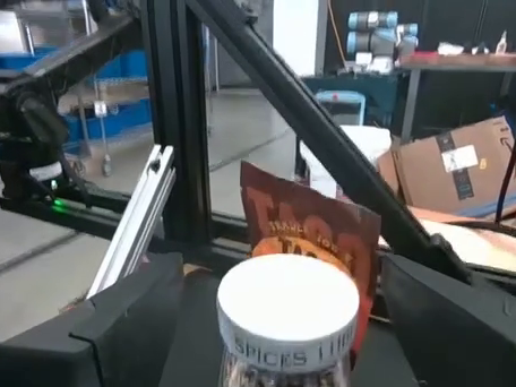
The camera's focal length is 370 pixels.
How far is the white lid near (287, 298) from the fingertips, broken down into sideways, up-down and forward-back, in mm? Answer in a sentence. Relative to the jaws and in their own frame, the white lid near (287, 298) is 1 mm to the right, 11 mm down and 1 mm forward.
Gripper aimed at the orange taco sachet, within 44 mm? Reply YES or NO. YES
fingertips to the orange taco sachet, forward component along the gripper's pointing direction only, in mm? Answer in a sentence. Along the tool axis, the orange taco sachet sits beyond the tool tip by 57 mm.
